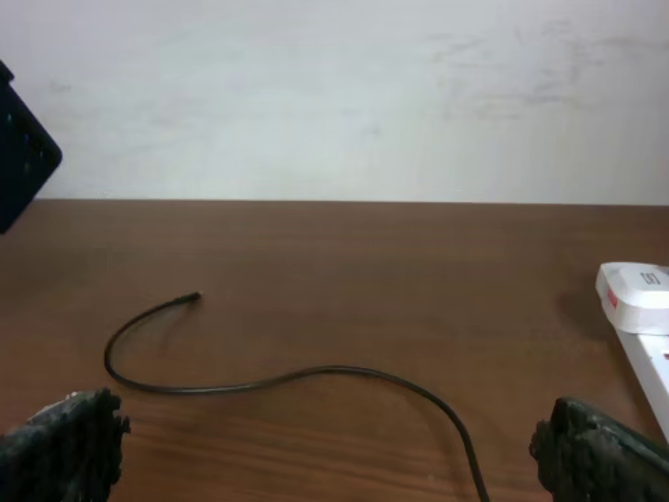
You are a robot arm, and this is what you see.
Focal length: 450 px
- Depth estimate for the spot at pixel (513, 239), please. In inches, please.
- 20.3 inches.
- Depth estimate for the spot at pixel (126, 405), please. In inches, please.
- 13.2 inches.
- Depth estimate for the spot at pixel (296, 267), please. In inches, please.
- 19.6 inches.
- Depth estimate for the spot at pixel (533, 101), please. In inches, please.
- 20.9 inches.
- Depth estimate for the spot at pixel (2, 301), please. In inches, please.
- 18.8 inches.
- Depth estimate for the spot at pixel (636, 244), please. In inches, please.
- 19.0 inches.
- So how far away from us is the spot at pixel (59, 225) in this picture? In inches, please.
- 25.5 inches.
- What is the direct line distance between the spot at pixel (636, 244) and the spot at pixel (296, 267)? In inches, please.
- 14.5 inches.
